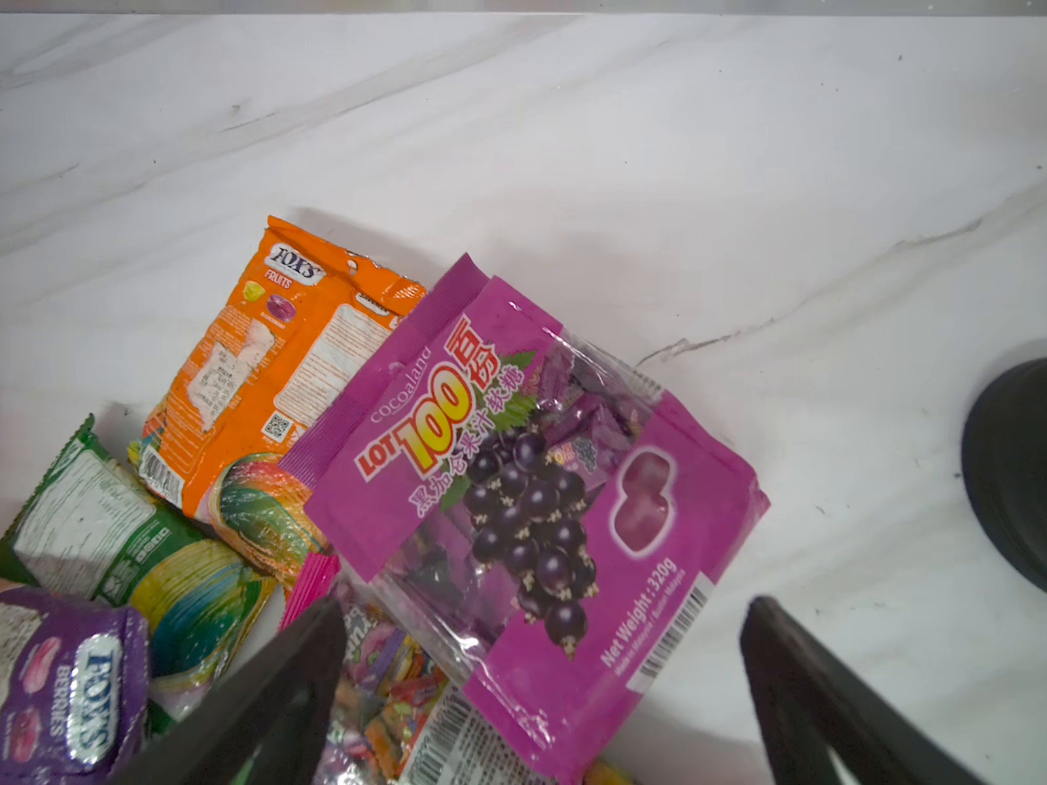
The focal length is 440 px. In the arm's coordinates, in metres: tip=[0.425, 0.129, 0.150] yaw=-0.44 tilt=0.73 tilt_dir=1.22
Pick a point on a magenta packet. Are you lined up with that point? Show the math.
Magenta packet: at (540, 513)
Going straight down, the gripper lands at: (558, 574)
Error right in the picture ≈ -0.008 m
Error up in the picture ≈ 0.021 m
Picture right, in the arm's axes = (cos(yaw), sin(yaw)) = (cos(-0.44), sin(-0.44)) = (0.905, -0.426)
Picture up, in the arm's axes = (-sin(yaw), cos(yaw)) = (0.426, 0.905)
Move = error right × picture right + error up × picture up = -0.008 × (0.905, -0.426) + 0.021 × (0.426, 0.905) = (0.002, 0.022) m
Goal = tip + move = (0.425, 0.129) + (0.002, 0.022) = (0.427, 0.151) m
Distance to move = √(0.002² + 0.022²) = 0.022 m
Lined up (within 0.02 m)? 0.022 ≥ 0.02, so no
